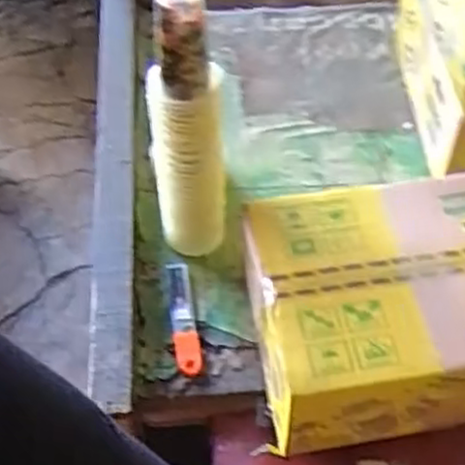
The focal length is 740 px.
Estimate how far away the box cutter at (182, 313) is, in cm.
86.2
